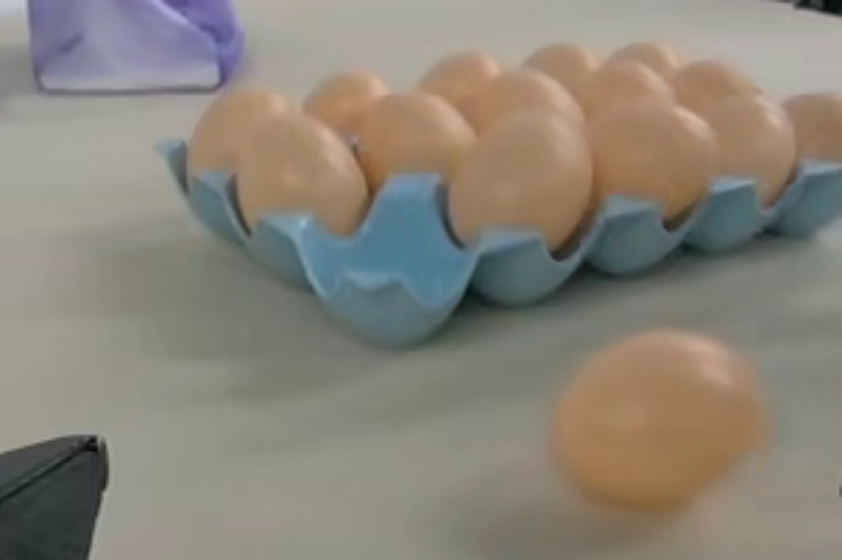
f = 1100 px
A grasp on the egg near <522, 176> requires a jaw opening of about 4.3 cm.
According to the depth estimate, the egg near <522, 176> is 31.7 cm from the camera.
